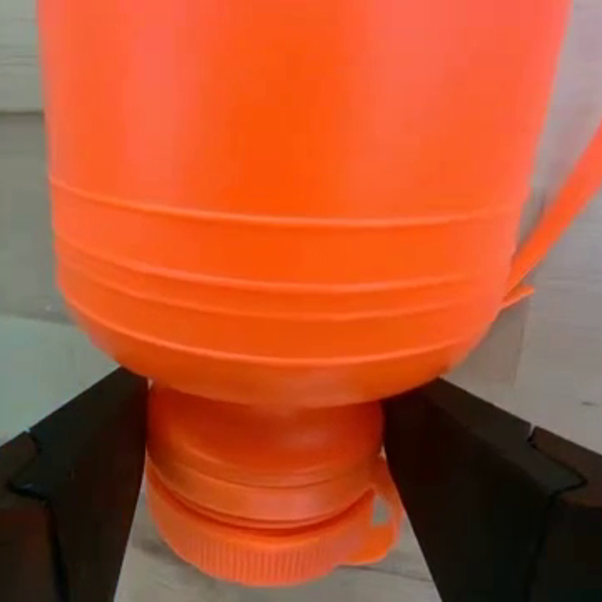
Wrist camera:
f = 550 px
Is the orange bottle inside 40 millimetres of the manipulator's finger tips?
no
